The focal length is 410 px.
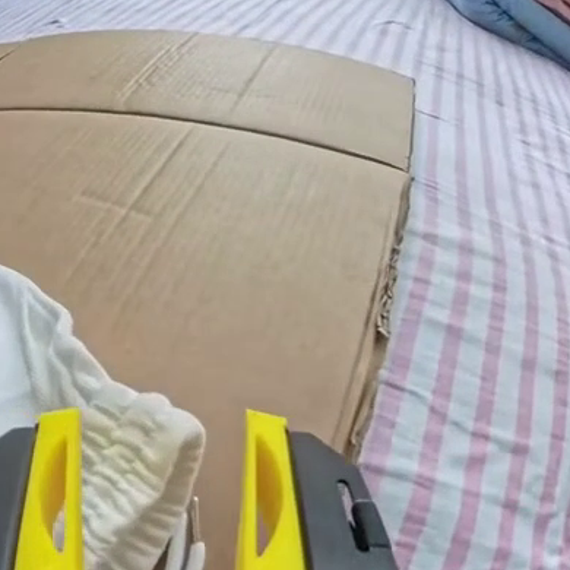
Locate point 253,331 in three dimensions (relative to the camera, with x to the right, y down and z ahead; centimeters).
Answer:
(-2.8, 4.2, 38.8)

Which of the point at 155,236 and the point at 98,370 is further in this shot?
the point at 155,236

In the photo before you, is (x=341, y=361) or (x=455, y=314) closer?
(x=341, y=361)

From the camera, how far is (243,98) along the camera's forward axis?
67.5 cm

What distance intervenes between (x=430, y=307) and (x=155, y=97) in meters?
0.53

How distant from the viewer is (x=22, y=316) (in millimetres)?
337

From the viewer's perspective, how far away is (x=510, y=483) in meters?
0.36

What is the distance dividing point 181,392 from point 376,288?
0.23 m

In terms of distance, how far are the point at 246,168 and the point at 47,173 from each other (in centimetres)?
27.7

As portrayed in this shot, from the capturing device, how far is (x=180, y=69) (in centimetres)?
73.8

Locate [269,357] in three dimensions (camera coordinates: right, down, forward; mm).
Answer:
(-13, 64, 371)

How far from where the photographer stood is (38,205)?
1.588ft

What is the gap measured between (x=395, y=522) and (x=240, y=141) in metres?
0.51

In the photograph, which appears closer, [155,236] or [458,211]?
[155,236]

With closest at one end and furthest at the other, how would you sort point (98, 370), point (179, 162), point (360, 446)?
point (98, 370)
point (360, 446)
point (179, 162)

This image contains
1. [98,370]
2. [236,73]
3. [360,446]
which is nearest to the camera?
[98,370]

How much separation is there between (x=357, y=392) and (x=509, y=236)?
0.40 meters

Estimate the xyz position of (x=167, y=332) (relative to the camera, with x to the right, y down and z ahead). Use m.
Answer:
(-0.108, 0.042, 0.376)

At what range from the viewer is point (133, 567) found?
0.23 m

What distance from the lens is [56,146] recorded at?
22.52 inches

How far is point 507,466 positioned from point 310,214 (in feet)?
1.12

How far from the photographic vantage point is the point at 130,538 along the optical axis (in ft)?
0.74

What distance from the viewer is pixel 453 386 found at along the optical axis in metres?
0.42
